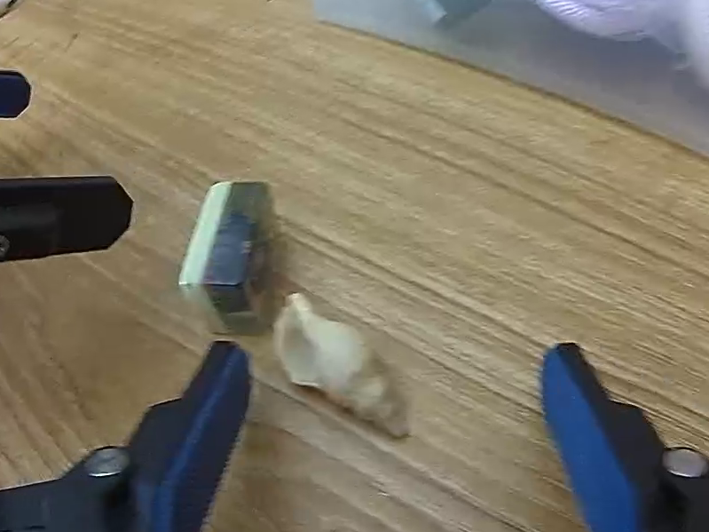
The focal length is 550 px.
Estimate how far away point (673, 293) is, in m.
0.145
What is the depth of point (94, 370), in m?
0.131
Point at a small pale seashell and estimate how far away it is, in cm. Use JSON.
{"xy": [340, 361], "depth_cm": 12.0}
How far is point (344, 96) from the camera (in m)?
0.207
